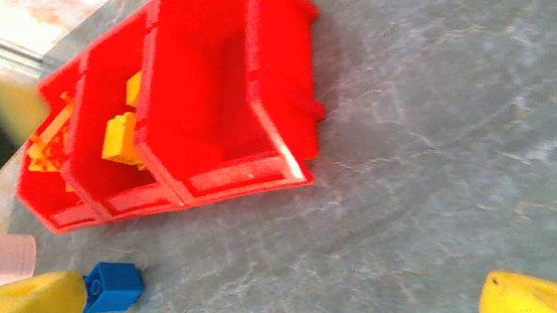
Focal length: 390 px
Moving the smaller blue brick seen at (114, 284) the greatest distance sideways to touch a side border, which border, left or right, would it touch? right
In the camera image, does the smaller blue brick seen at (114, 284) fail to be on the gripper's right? yes
